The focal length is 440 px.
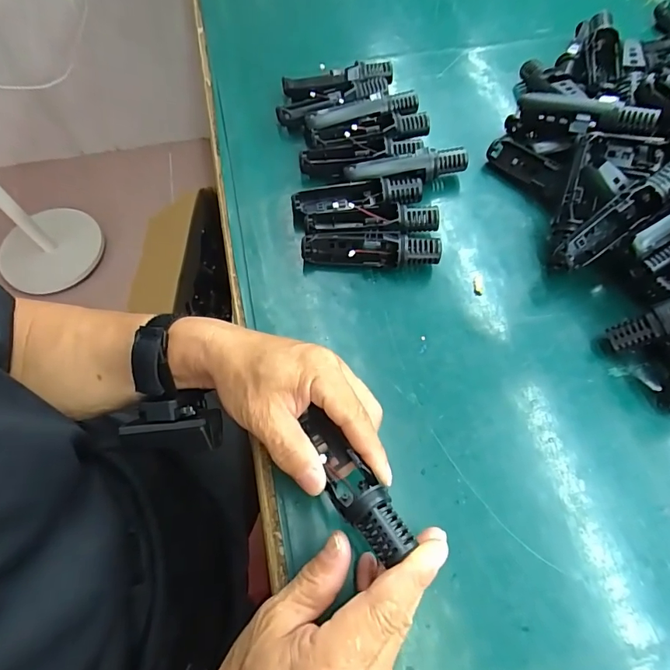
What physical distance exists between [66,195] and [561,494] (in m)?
1.671

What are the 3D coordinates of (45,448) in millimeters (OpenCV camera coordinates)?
(-178, 70, 272)

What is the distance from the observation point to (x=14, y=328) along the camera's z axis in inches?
12.74

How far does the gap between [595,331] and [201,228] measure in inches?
35.31

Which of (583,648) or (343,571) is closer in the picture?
(343,571)

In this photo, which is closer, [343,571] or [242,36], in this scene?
[343,571]

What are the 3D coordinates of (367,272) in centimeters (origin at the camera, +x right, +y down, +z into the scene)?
(2.9, -5.7, 40.4)

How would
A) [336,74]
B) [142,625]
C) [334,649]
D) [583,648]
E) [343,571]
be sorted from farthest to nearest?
[336,74] → [142,625] → [583,648] → [343,571] → [334,649]

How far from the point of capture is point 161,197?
1.455 meters

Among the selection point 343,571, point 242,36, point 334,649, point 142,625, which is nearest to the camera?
point 334,649

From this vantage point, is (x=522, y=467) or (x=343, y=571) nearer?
(x=343, y=571)

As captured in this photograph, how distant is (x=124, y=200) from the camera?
148.5 centimetres

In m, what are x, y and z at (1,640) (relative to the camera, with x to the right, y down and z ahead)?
(-0.159, 0.146, 0.211)

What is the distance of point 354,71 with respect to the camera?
485 millimetres

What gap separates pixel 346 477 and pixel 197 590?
0.217m

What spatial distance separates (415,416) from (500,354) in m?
0.092

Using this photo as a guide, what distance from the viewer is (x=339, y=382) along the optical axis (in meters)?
0.283

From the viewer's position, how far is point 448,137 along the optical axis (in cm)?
48.7

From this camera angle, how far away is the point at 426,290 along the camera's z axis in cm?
40.3

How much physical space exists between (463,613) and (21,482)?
28.2 centimetres

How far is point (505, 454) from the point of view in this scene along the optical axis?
33.8 centimetres

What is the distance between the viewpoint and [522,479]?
0.330 metres

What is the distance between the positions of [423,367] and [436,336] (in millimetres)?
31
